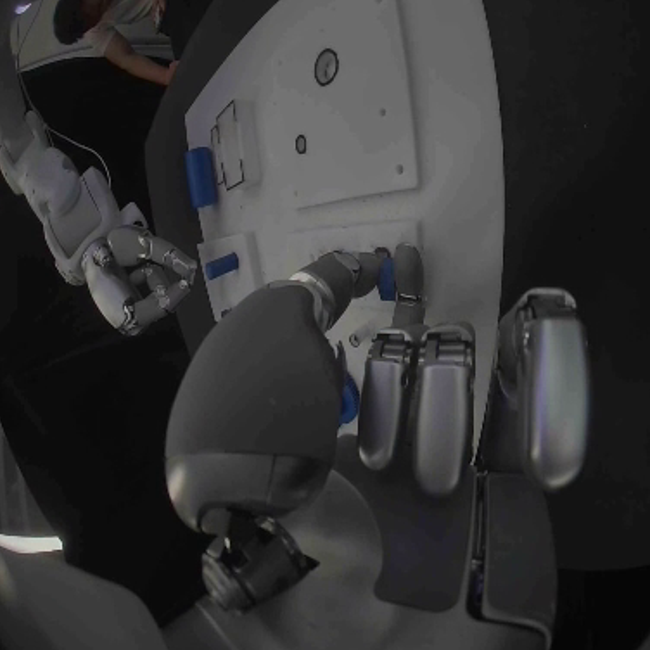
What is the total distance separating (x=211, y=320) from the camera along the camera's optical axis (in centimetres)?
43.0

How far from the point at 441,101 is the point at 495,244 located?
0.243 ft

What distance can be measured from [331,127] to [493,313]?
146 mm

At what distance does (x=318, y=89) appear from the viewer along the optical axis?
0.429 ft

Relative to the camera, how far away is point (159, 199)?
0.458m

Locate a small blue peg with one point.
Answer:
(384, 275)

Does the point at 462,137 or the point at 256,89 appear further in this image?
the point at 256,89

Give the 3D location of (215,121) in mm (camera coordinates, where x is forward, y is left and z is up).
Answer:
(229, 142, 195)

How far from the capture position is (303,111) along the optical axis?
5.71 inches

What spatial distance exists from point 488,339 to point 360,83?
0.156 meters

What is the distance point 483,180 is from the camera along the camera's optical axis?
0.099 metres

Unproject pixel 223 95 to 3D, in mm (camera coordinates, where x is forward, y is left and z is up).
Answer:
(205, 123, 205)

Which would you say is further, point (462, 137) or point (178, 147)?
point (178, 147)

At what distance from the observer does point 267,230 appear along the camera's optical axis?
22.5 cm

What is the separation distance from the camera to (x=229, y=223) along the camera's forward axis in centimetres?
26.9

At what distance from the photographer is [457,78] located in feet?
0.281

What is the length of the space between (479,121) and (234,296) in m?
0.290

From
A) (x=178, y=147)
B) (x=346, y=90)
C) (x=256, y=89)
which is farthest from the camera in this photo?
(x=178, y=147)
